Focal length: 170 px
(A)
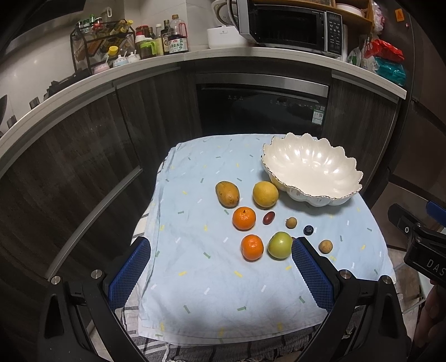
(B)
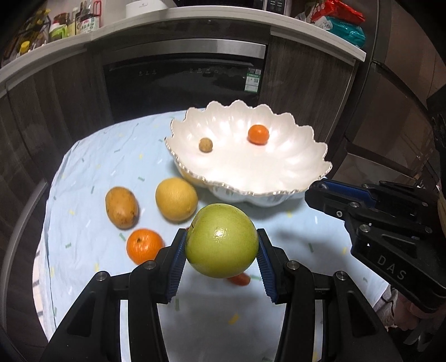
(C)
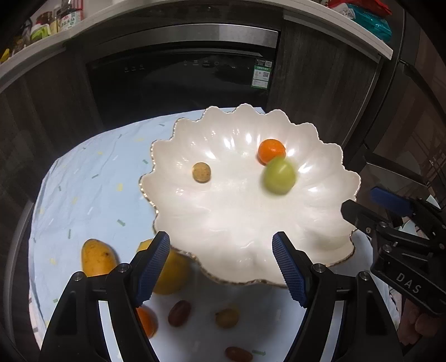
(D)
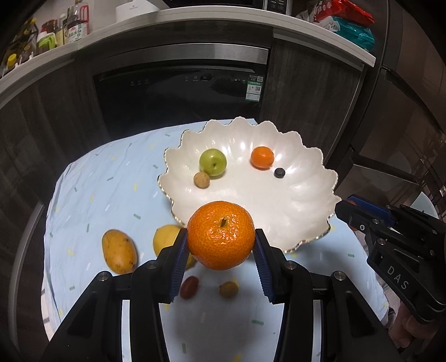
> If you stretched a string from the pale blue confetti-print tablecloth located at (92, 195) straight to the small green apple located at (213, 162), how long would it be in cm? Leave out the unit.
24.6
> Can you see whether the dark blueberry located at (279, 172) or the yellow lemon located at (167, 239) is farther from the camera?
dark blueberry
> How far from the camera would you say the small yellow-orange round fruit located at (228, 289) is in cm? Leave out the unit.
17.9
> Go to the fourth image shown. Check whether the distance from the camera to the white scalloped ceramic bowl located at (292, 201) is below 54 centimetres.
yes
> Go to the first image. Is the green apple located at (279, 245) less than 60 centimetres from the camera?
yes
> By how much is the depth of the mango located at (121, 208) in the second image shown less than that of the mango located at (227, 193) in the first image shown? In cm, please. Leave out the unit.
17.3
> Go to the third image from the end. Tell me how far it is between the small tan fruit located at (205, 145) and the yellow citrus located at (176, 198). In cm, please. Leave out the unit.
14.3
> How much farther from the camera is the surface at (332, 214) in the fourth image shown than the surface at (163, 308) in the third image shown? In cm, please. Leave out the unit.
5.3
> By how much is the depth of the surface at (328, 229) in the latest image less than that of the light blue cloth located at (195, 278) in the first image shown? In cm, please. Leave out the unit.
9.6
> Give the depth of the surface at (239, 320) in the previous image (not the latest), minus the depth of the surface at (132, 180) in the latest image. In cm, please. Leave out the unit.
-15.6
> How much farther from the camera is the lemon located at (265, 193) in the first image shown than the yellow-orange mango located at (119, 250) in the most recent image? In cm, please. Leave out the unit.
16.7
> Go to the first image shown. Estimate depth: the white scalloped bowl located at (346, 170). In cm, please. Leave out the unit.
39.6
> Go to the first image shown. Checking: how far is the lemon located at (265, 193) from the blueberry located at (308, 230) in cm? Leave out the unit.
12.0
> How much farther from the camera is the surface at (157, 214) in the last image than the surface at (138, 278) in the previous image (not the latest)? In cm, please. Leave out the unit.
19.4
